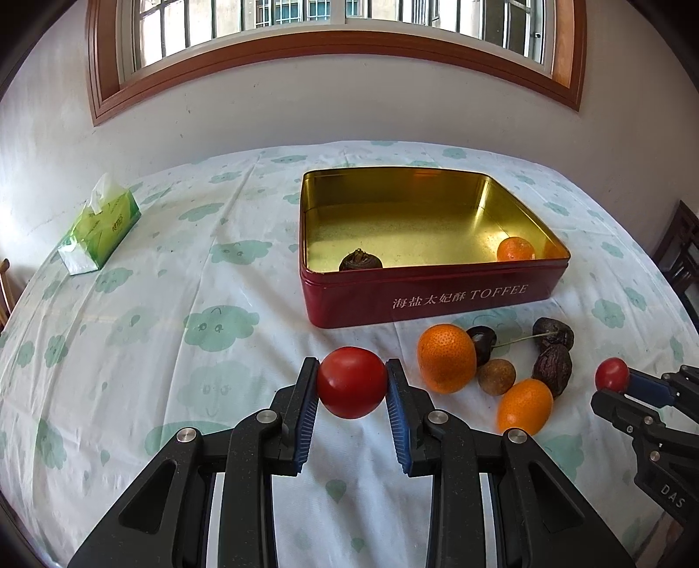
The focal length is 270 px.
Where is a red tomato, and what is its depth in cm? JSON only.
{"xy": [352, 382], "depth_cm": 10.1}
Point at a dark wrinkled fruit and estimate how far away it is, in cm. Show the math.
Position in the image: (361, 261)
Edge pixels: (342, 260), (378, 258)
Size in pixels = √((378 − 342)² + (260 − 258)²) = 36 px
Real size ≈ 2.9 cm
Distance = focal length × real size / size in pixels = 270 × 2.9 / 36 = 21.8 cm
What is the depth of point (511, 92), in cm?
49.4
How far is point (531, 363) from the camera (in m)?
0.168
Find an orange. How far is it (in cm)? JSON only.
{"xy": [515, 249], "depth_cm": 21.5}
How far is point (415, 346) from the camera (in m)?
0.182
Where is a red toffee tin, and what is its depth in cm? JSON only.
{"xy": [437, 295], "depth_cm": 18.2}
